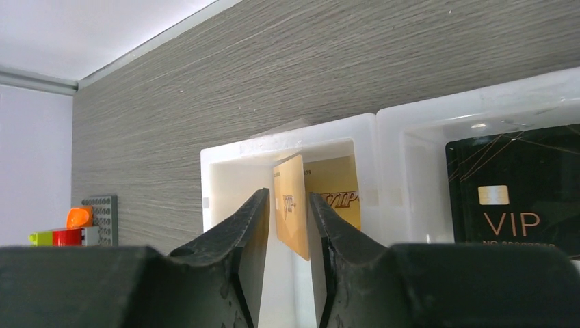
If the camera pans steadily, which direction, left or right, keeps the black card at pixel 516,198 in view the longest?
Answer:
right
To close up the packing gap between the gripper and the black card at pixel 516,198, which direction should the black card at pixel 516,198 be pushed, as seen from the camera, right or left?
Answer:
left
